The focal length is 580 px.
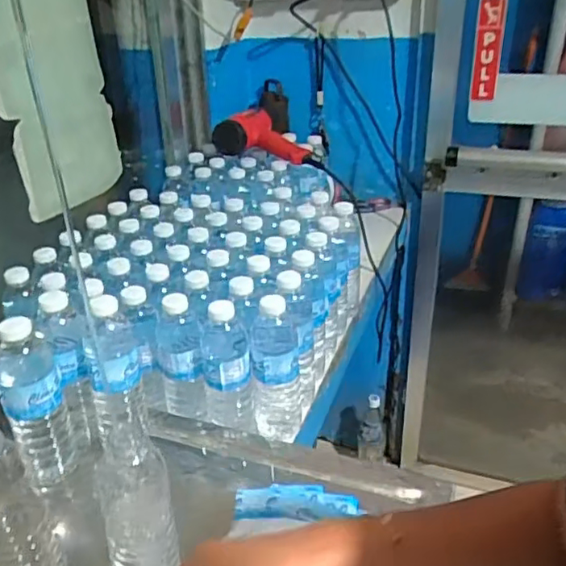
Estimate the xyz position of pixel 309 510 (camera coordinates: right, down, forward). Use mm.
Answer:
(28, 246, 629)

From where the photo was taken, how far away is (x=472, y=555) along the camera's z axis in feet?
1.315

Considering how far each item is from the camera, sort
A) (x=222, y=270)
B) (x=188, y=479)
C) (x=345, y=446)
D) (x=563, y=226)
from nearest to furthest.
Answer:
(x=188, y=479) → (x=222, y=270) → (x=345, y=446) → (x=563, y=226)

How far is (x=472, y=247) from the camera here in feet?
8.008

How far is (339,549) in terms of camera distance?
1.255 feet

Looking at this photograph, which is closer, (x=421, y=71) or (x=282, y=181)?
(x=282, y=181)

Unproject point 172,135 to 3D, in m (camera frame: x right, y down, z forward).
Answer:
(-0.237, -0.318, 1.253)

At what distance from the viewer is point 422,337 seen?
66.31 inches

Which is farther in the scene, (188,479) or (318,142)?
(318,142)

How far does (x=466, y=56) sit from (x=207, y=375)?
0.900m

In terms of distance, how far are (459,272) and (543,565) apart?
2.203 m

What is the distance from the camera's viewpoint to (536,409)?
7.105 feet

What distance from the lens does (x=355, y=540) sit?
388mm

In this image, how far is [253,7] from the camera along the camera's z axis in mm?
1240

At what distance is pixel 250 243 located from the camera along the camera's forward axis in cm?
91.4

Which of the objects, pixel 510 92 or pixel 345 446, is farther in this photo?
pixel 345 446

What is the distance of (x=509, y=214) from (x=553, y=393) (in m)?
0.716

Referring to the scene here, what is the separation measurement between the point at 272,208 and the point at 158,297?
0.900ft

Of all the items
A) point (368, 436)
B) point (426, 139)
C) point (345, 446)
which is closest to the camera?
point (426, 139)

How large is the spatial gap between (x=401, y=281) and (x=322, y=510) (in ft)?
3.049

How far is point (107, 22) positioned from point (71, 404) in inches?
41.99

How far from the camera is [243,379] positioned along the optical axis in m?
0.726

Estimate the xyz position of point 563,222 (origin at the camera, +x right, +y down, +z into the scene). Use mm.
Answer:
(1055, -225, 2240)
